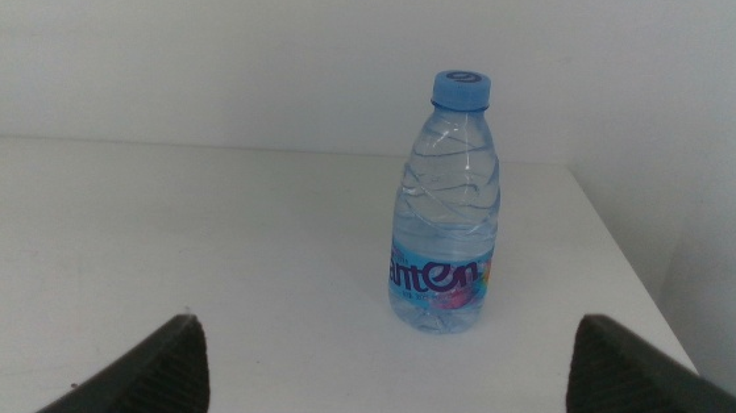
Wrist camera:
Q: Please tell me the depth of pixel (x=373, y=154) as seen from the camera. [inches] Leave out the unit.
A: 25.7
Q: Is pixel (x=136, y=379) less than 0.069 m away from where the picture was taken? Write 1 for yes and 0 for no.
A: 0
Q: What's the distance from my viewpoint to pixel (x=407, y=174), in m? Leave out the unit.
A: 0.366
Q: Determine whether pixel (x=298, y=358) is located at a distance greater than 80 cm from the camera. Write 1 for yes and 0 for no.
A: 0
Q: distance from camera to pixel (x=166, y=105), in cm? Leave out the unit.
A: 62.6
